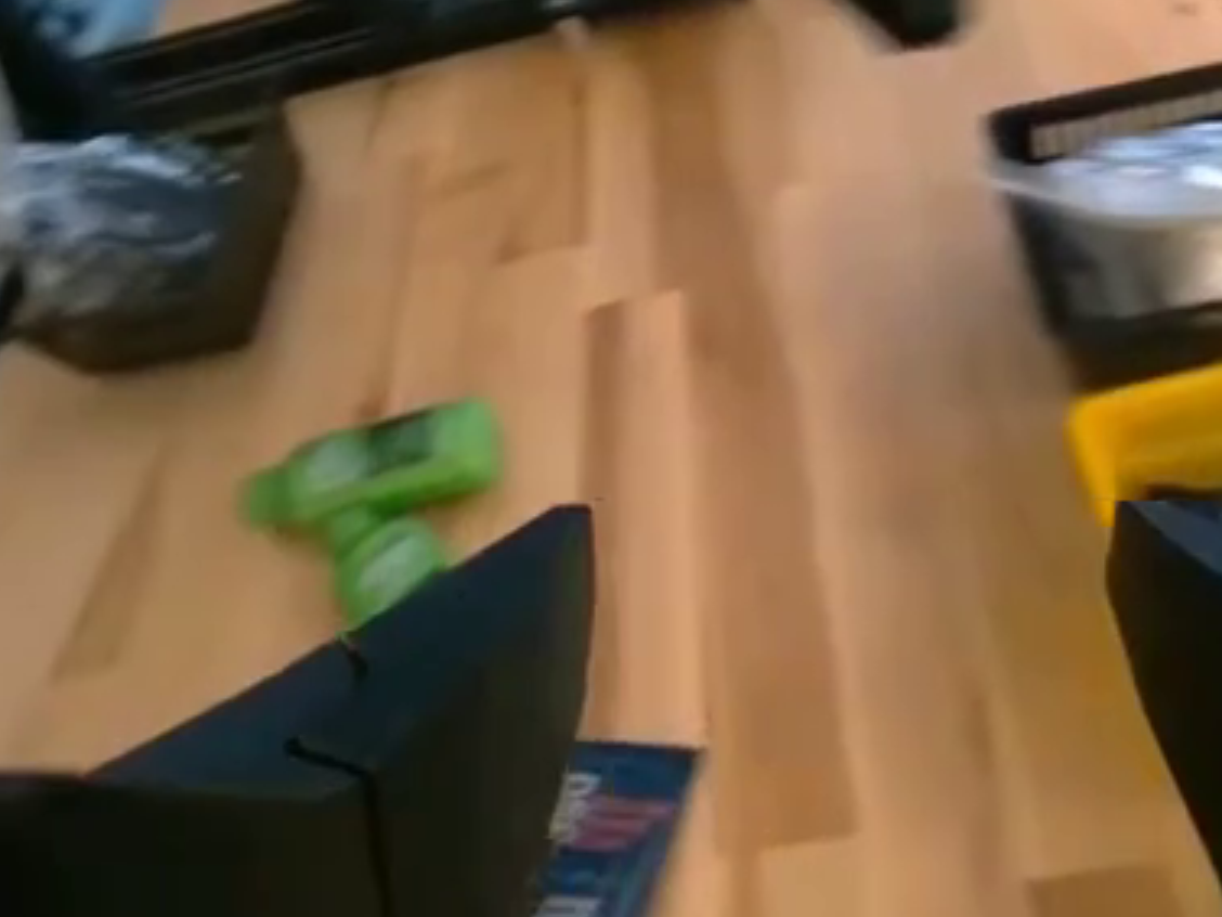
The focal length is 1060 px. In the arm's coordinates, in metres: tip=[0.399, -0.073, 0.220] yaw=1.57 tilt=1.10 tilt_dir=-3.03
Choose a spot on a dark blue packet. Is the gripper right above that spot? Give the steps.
Dark blue packet: at (625, 778)
Where the gripper would land: below the image
Error right in the image ~ -0.107 m
Error up in the image ~ 0.060 m
Image right, in the arm's axes = (cos(yaw), sin(yaw)) = (cos(1.57), sin(1.57)) = (0.001, 1.000)
Image up, in the arm's axes = (-sin(yaw), cos(yaw)) = (-1.000, 0.001)
Move = error right * image right + error up * image up = -0.107 * (0.001, 1.000) + 0.060 * (-1.000, 0.001) = (-0.060, -0.107) m
Goal = tip + move = (0.399, -0.073) + (-0.060, -0.107) = (0.339, -0.180) m
Distance to move = sqrt((-0.060)**2 + (-0.107)**2) = 0.123 m
Lined up (within 0.02 m)? 0.123 >= 0.02, so no
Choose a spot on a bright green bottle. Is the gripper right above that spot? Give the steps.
Bright green bottle: at (394, 466)
Where the gripper would land: below the image
Error right in the image ~ -0.198 m
Error up in the image ~ 0.173 m
Image right, in the arm's axes = (cos(yaw), sin(yaw)) = (cos(1.57), sin(1.57)) = (0.001, 1.000)
Image up, in the arm's axes = (-sin(yaw), cos(yaw)) = (-1.000, 0.001)
Move = error right * image right + error up * image up = -0.198 * (0.001, 1.000) + 0.173 * (-1.000, 0.001) = (-0.173, -0.198) m
Goal = tip + move = (0.399, -0.073) + (-0.173, -0.198) = (0.226, -0.271) m
Distance to move = sqrt((-0.173)**2 + (-0.198)**2) = 0.263 m
Lined up (within 0.02 m)? 0.263 >= 0.02, so no
